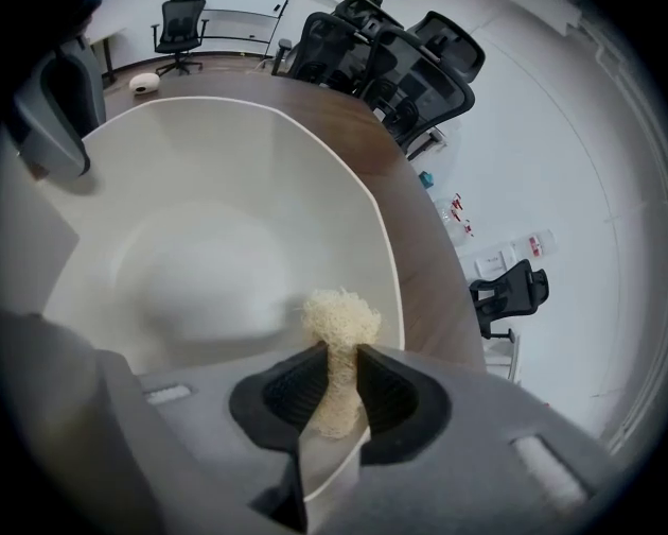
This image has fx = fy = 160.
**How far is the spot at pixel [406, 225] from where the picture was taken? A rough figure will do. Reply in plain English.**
The distance between the camera and the spot at pixel [406, 225] comes out to 12 in.

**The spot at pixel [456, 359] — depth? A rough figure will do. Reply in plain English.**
The z-distance from the camera to the spot at pixel [456, 359] is 11 in.

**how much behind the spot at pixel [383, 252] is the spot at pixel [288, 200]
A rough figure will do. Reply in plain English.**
The spot at pixel [288, 200] is more remote from the camera than the spot at pixel [383, 252] by 1 in.

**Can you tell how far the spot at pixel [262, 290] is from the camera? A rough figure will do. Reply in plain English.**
The picture puts the spot at pixel [262, 290] at a depth of 6 in.

